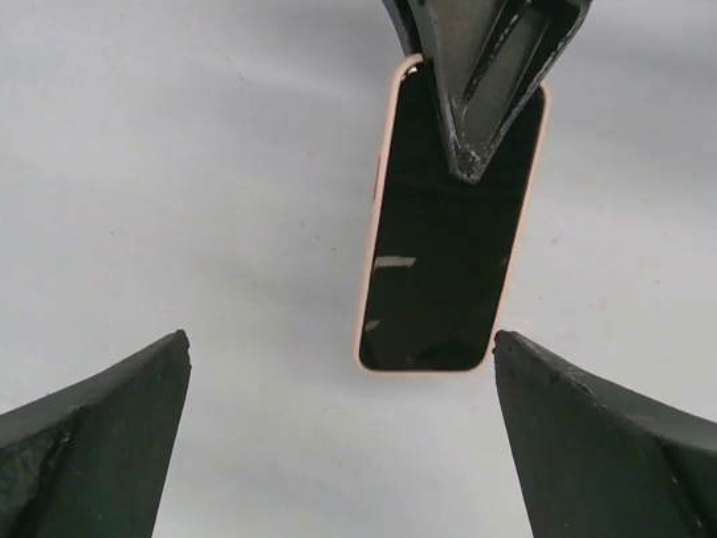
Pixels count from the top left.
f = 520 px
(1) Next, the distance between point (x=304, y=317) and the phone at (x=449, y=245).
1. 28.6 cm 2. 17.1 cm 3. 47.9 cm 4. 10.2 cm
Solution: 2
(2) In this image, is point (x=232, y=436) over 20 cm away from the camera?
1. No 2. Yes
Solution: 2
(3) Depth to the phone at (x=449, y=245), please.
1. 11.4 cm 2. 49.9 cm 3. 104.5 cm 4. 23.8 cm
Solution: 4
